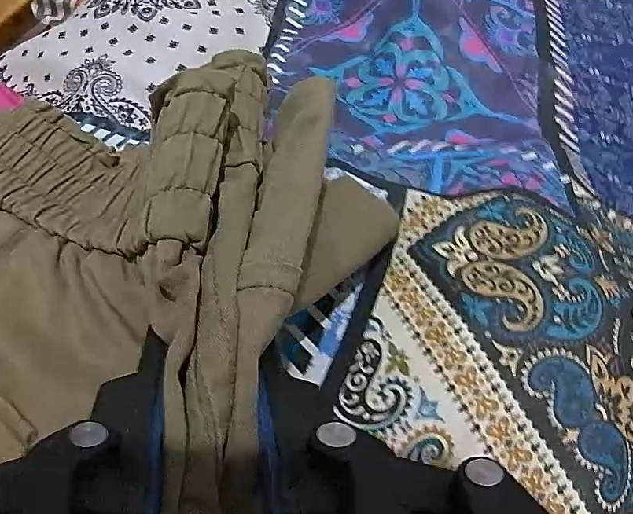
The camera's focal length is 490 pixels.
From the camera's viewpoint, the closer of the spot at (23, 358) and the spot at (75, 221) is the spot at (23, 358).
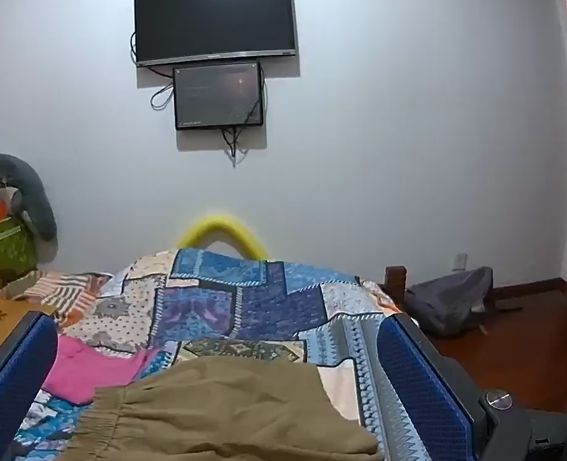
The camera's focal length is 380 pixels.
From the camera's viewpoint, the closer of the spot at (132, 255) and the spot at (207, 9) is the spot at (207, 9).
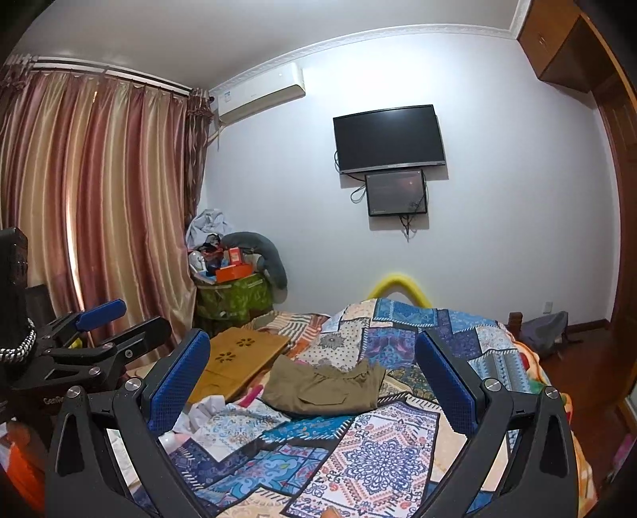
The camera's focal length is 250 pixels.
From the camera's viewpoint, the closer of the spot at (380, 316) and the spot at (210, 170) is the spot at (380, 316).
